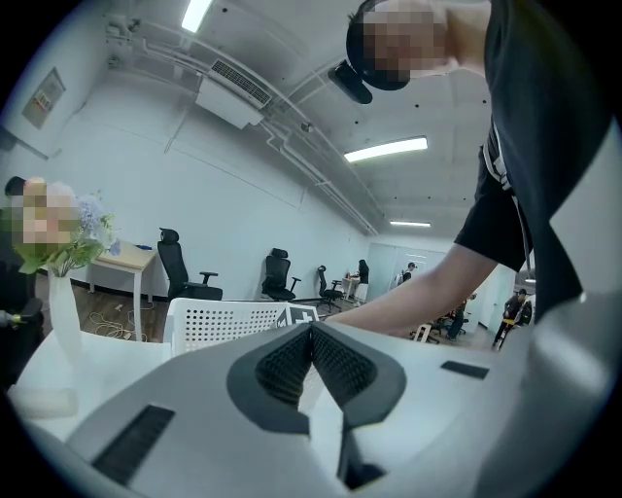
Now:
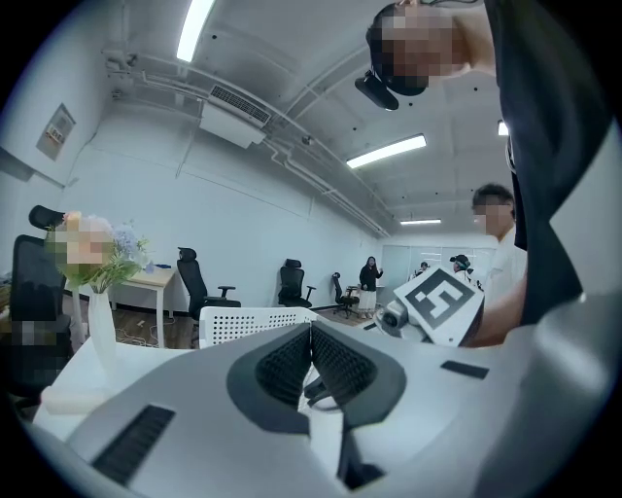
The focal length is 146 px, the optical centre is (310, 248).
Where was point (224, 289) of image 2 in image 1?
[205, 275]
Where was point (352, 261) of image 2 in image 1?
[339, 255]
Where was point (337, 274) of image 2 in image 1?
[323, 268]
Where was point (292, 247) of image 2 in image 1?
[279, 236]
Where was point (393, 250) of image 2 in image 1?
[379, 249]
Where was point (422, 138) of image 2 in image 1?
[424, 140]
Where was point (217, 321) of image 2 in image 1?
[190, 315]
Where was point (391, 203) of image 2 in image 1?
[383, 202]
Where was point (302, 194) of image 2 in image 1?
[295, 182]
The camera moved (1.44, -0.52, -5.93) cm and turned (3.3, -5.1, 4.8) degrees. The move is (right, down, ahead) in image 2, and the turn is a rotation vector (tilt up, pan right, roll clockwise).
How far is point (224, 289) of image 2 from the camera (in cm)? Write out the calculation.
Same point in image 1: (205, 275)
Lens distortion: too large to triangulate
Depth ≈ 182.3 cm
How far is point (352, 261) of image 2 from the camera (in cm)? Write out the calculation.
Same point in image 1: (339, 255)
Lens distortion: small
With the camera's turn undone = (339, 255) rotated by (-3.3, 5.1, -4.8) degrees = (354, 261)
Shift in x = 354 - 352 = 2 px, too small to triangulate
Depth ≈ 459.4 cm
